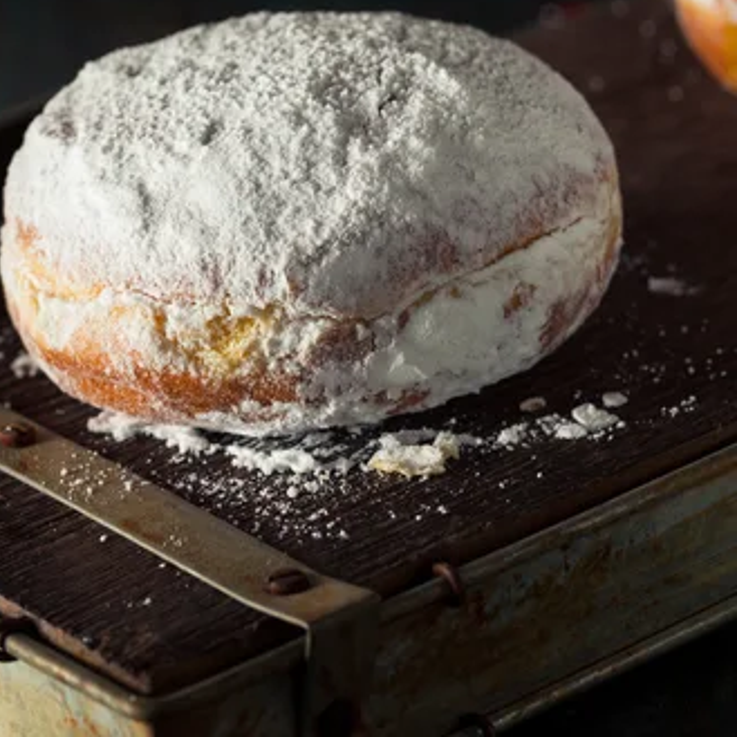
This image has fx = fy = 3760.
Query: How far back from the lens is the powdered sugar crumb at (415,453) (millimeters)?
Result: 530 millimeters
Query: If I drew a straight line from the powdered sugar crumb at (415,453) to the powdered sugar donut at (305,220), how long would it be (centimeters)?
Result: 3.7 centimeters
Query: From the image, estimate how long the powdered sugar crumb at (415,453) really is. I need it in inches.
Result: 0.5 inches
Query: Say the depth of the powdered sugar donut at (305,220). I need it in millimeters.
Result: 526 millimeters
